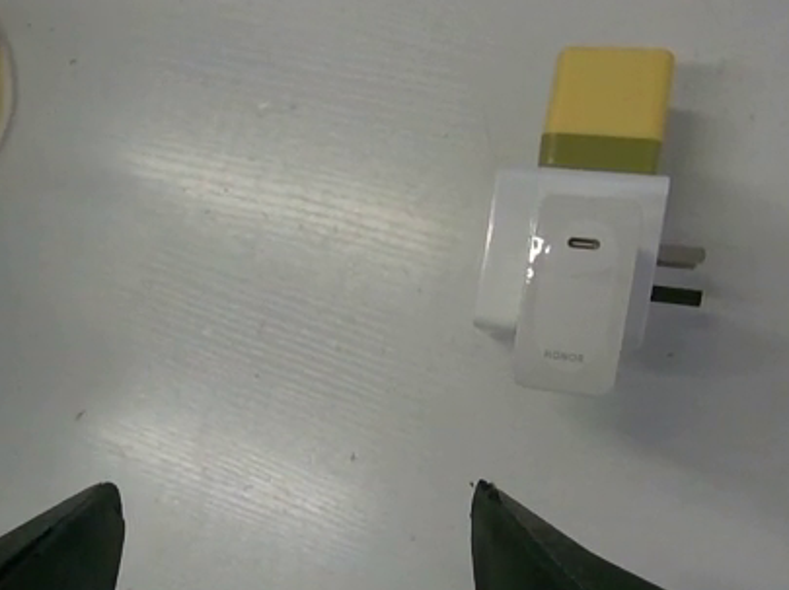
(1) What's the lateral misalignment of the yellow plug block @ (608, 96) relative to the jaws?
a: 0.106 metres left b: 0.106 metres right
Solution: b
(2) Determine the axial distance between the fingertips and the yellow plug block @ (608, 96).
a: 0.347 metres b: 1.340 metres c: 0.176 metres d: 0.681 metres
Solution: c
